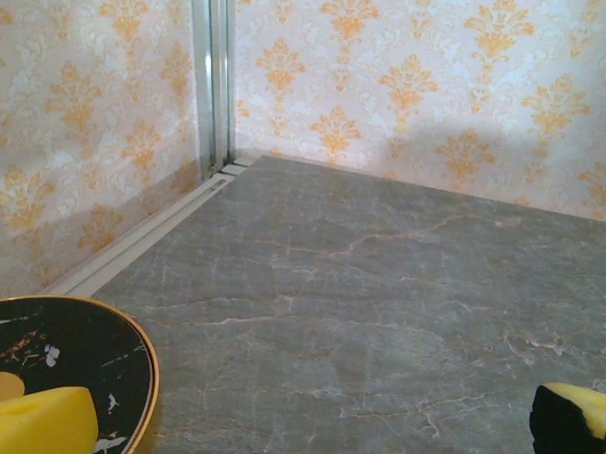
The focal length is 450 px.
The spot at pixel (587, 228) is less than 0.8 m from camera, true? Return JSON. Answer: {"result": true}
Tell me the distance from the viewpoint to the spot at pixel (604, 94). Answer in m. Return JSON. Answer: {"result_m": 0.411}
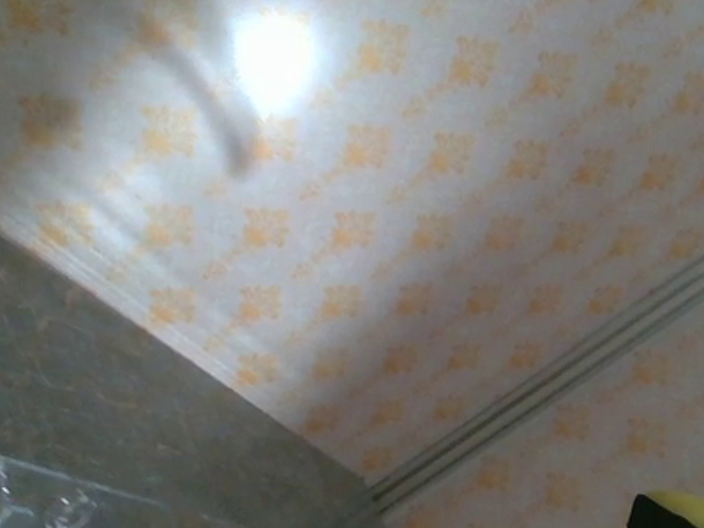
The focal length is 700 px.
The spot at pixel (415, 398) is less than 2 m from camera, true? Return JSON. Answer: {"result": true}
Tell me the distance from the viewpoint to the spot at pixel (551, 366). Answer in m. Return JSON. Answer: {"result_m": 0.976}
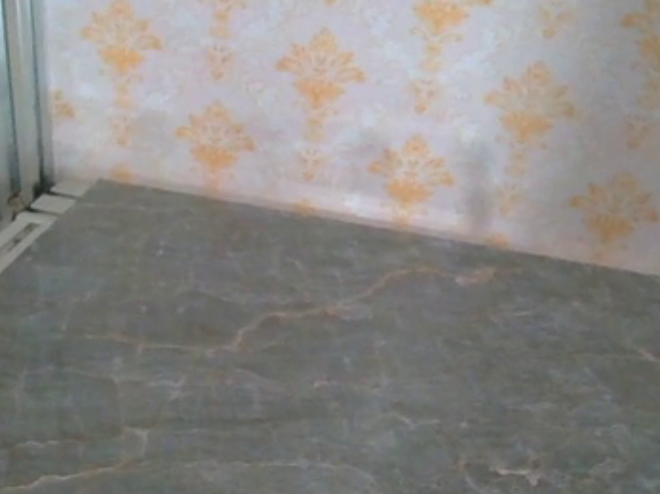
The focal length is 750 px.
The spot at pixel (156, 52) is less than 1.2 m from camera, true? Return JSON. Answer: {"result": true}
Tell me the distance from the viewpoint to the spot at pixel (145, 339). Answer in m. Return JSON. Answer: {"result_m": 0.388}
